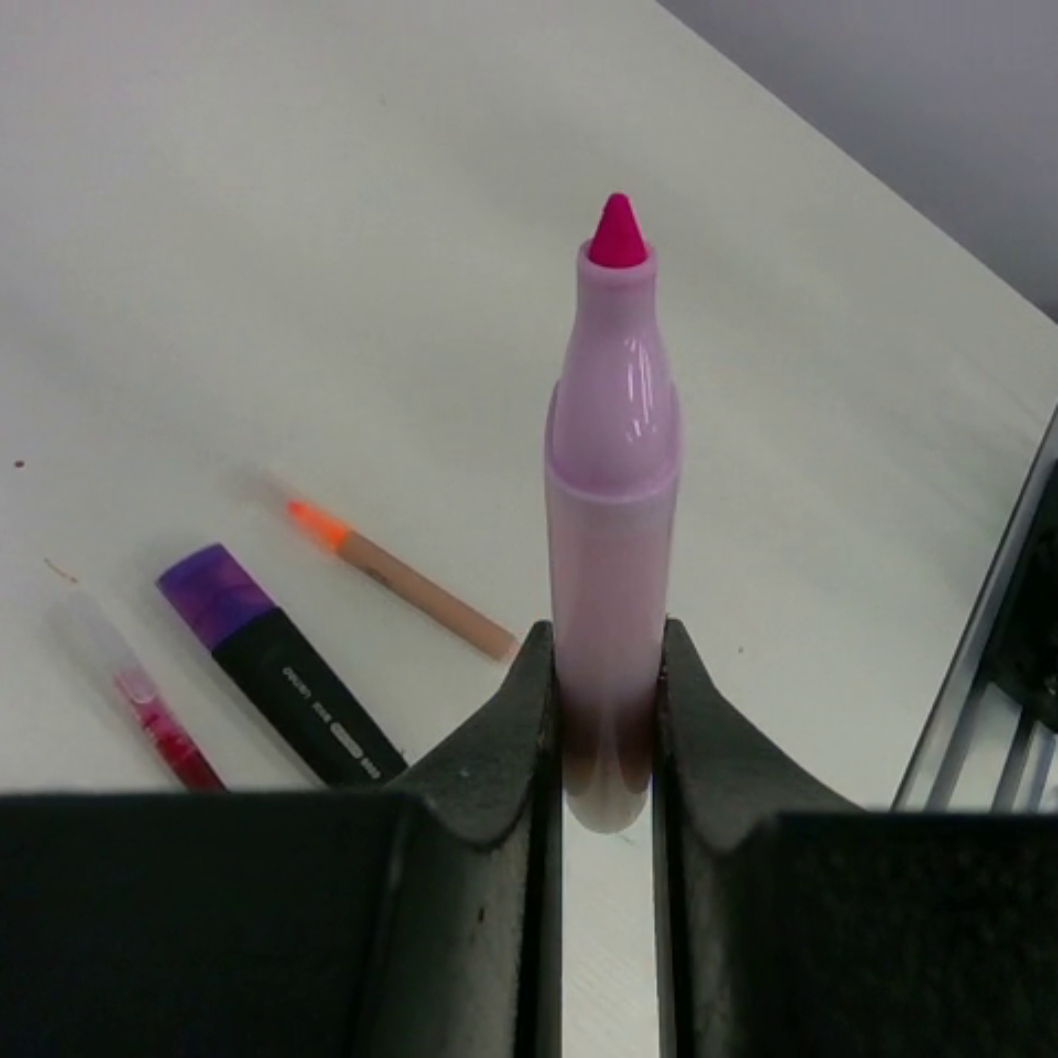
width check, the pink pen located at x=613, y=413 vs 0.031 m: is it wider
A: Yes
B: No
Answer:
B
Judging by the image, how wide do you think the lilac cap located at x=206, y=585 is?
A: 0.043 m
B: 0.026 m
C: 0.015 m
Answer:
B
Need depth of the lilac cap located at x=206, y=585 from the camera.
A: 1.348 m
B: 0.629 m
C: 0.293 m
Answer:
C
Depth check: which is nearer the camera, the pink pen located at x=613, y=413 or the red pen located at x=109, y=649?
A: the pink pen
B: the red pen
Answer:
A
